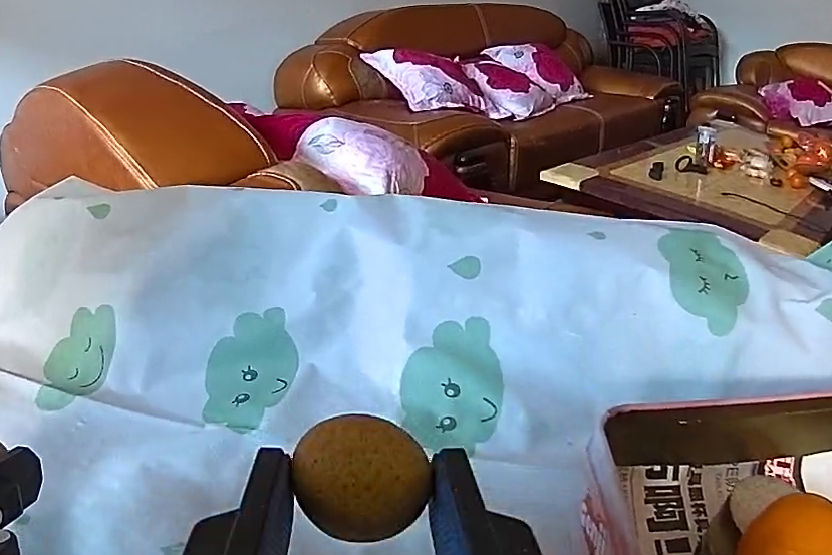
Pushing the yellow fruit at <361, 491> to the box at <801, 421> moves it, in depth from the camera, farther
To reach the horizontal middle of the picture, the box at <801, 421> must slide left.
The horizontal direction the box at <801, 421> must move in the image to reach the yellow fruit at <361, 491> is left.
